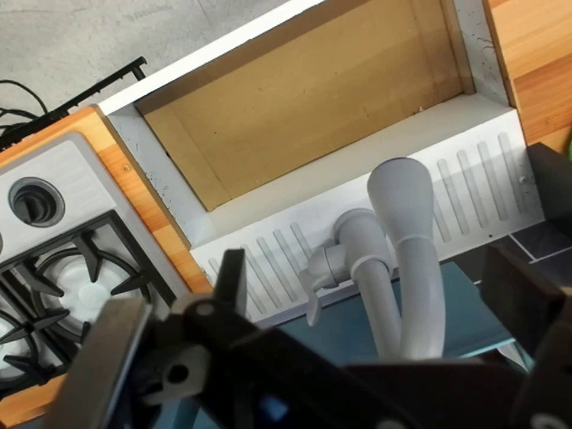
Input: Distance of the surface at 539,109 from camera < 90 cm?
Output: yes
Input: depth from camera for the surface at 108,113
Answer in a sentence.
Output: Relative to the camera, the surface at 108,113 sits at a depth of 38.7 cm.
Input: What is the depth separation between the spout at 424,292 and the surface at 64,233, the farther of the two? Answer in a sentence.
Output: Along the optical axis, the surface at 64,233 is offset behind the spout at 424,292 by 17.1 cm.
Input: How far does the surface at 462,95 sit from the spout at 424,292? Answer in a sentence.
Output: The real-world distance between the spout at 424,292 and the surface at 462,95 is approximately 30.9 cm.
